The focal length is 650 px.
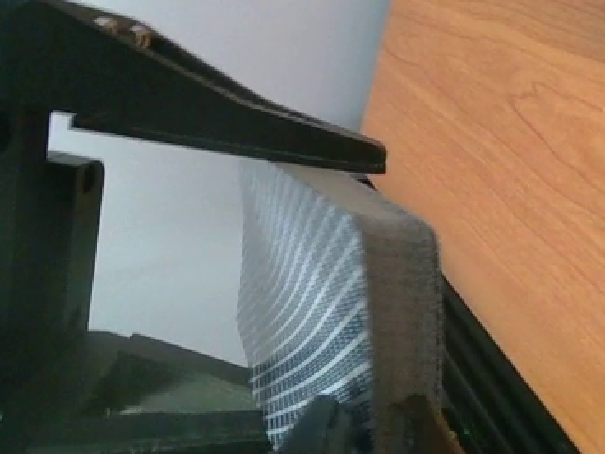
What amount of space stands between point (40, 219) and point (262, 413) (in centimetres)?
6.8

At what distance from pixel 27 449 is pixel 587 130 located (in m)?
0.25

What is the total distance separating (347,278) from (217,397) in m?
0.08

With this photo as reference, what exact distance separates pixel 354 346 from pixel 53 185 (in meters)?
0.10

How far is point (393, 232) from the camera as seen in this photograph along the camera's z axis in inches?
3.60

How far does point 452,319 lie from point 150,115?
0.991 ft

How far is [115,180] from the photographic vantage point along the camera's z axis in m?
0.56

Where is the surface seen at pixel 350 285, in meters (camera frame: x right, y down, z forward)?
(0.007, 0.008, 0.092)

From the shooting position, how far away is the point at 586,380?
273mm

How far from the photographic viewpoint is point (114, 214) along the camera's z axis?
22.80 inches

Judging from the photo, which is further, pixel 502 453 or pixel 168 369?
pixel 502 453

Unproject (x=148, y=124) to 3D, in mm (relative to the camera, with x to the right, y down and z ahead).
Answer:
(-28, -19, 123)

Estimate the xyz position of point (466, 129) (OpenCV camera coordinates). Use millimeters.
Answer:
(98, -59, 376)

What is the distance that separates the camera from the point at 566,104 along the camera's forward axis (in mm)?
290

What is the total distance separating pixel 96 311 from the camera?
624 mm

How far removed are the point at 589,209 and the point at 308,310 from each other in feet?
0.67

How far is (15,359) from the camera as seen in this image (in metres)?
0.15

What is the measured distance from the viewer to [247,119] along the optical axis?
0.13 metres

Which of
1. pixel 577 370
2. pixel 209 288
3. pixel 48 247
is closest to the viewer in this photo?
pixel 48 247

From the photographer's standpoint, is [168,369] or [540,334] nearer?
[168,369]

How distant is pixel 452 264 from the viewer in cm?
38.7

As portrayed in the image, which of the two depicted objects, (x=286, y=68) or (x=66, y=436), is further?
(x=286, y=68)

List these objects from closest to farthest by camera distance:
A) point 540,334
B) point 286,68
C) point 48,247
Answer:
1. point 48,247
2. point 540,334
3. point 286,68
